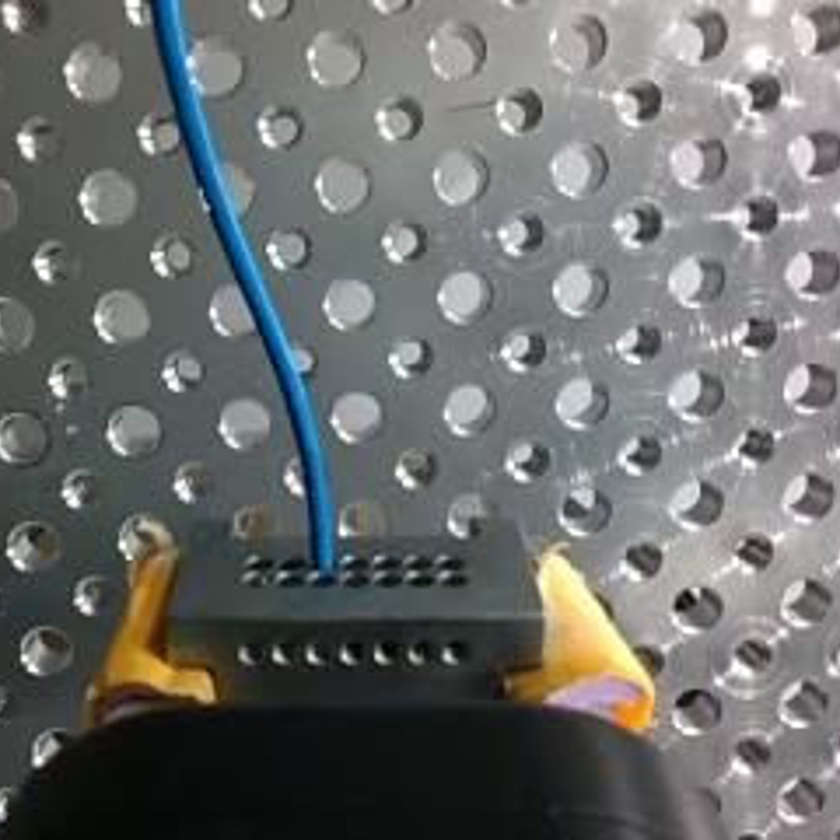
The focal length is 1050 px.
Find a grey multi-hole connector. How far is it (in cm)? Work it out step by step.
Location: (407, 628)
Opposite edges: (169, 614), (540, 609)
Apparent span = sqrt((540 - 169)^2 + (614 - 609)^2) = 371 px
Actual span: about 4.1 cm
Depth = focal length * actual span / apparent span = 1050 * 4.1 / 371 = 11.6 cm
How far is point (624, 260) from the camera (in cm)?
18.3
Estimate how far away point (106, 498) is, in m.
0.190
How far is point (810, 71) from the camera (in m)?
0.178
